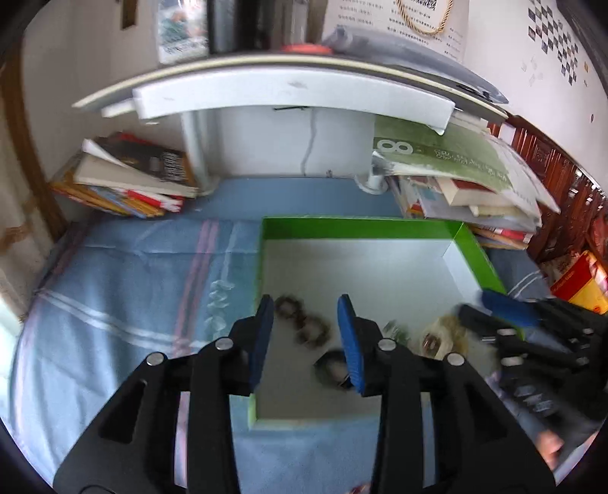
(1) I want to know how far point (443, 265) is from the camera. I need it in cm. A rough figure will do.
Solution: 30 cm
(2) Let me know whether point (178, 355) is farther from the camera than 10 cm. True or false?
Solution: true
(3) Find how much deeper point (385, 310) is than point (380, 383) in this image. I need it in cm. A rough figure will do.
Solution: 20 cm
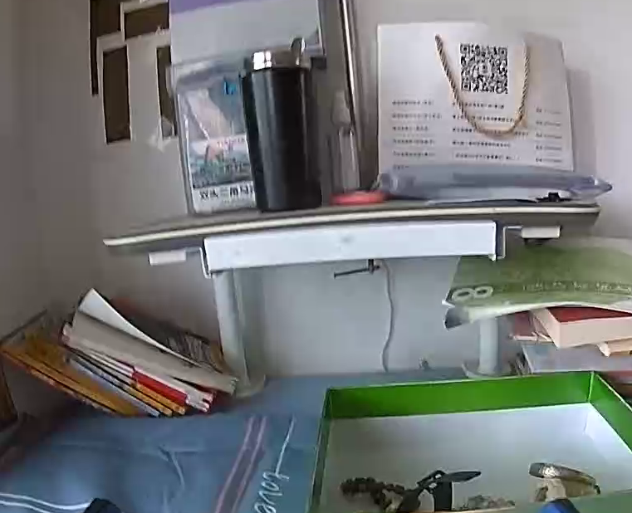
(4) I want to know how far point (526, 363) is from the camera. I need it in cm. A rough figure will do.
Solution: 50 cm
(5) Let me know whether point (514, 198) is farther from the camera than 70 cm. True or false?
Solution: false
(6) Find how much deeper point (91, 245) is than point (237, 125) in this image. I need it in cm. A rough figure will do.
Solution: 19 cm
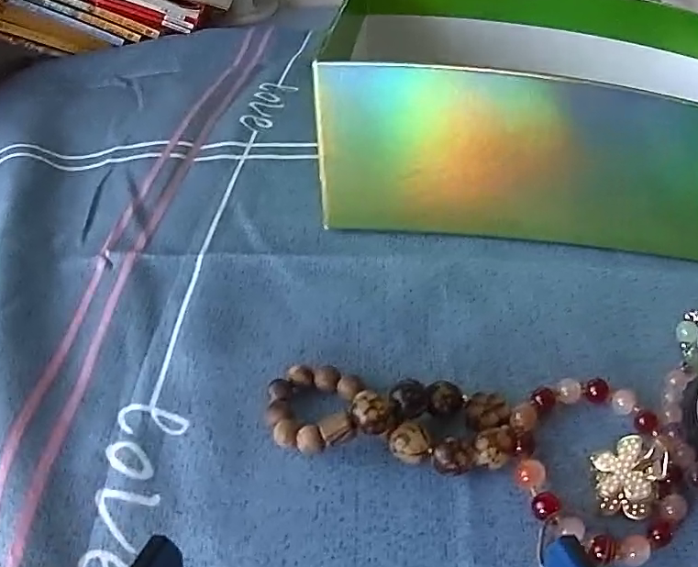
(7) I want to know how far point (204, 294) is from the camera. I need it in cm. A rough figure will do.
Solution: 21 cm
(8) Let me know whether point (39, 329) is farther from the camera than 30 cm. True or false?
Solution: false
(9) Find how much deeper point (677, 246) is than point (105, 390) in this image. I need it in cm. A rough figure will do.
Solution: 4 cm
